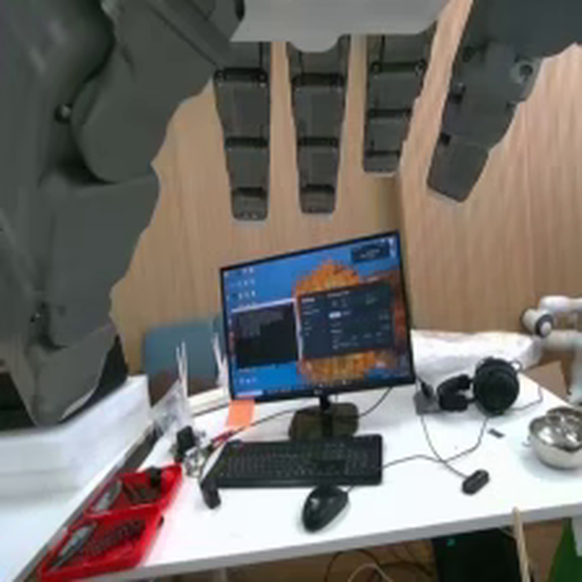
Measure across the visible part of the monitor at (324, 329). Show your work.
Actual span ≈ 53.1 cm
Endpoints: (227, 340), (405, 320)
Span in pixels = √((405 - 227)² + (340 - 320)²) = 179 px
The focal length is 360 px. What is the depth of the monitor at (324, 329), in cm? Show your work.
Distance from the camera = focal length · actual span / span in pixels = 360 · 53.1 / 179 = 106.8 cm
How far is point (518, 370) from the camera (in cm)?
102.5
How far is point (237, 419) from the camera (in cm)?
105.0
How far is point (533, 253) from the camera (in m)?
2.510
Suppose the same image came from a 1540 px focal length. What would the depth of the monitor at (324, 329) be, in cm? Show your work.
Distance from the camera = focal length · actual span / span in pixels = 1540 · 53.1 / 179 = 456.8 cm
